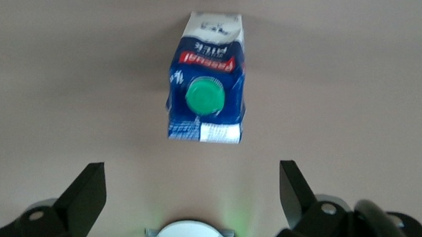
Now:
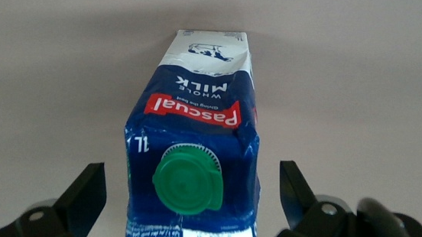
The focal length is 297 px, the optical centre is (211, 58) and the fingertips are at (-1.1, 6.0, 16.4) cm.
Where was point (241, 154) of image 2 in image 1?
[234, 83]
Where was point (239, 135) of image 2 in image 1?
[233, 74]
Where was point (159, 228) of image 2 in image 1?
[188, 124]
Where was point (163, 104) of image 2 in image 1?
[189, 58]
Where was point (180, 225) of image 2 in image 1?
[199, 122]
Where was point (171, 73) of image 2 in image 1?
[191, 41]
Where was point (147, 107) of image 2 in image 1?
[180, 59]
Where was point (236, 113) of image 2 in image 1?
[232, 63]
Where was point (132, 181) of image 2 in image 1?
[174, 98]
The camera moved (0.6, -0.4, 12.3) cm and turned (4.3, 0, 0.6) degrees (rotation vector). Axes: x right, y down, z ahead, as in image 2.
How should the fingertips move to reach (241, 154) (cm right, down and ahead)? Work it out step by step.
In image 1: (234, 83)
Lens distortion: small
Corrected for the turn = (234, 83) rotated by (-4.3, 0, -0.6) degrees = (235, 105)
Disparity in y = 105 - 154 = -49 px
Pixels from centre = 105 - 58 = 47 px
Depth = (focal length · move down - pixels from centre · move ahead) / disparity = (297 · (-0.4) - 47 · 12.3) / (-49) = (-118.8 - 578.1) / (-49) = -696.9 / (-49) = 14.2 cm
Right of the camera = (x - centre x) · depth / focal length = (241 - 211) · 14.2 / 297 = 1.4 cm
Down from the camera = (y - centre y) · depth / focal length = (154 - 58) · 14.2 / 297 = 4.6 cm
From the fingertips = (right, down, depth) - fingertips = (1.4, 4.6, 14.2) - (-1.1, 6.0, 16.4) = (2.5, -1.4, -2.2) cm
Is that point where the fingertips would close? maybe
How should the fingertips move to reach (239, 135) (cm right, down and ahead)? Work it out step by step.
In image 1: (233, 74)
Lens distortion: small
Corrected for the turn = (233, 74) rotated by (-4.3, 0, -0.6) degrees = (233, 96)
Disparity in y = 96 - 135 = -39 px
Pixels from centre = 96 - 58 = 38 px
Depth = (focal length · move down - pixels from centre · move ahead) / disparity = (297 · (-0.4) - 38 · 12.3) / (-39) = (-118.8 - 467.4) / (-39) = -586.2 / (-39) = 15.0 cm
Right of the camera = (x - centre x) · depth / focal length = (239 - 211) · 15.0 / 297 = 1.4 cm
Down from the camera = (y - centre y) · depth / focal length = (135 - 58) · 15.0 / 297 = 3.9 cm
From the fingertips = (right, down, depth) - fingertips = (1.4, 3.9, 15.0) - (-1.1, 6.0, 16.4) = (2.5, -2.1, -1.4) cm
Is that point where the fingertips would close? no
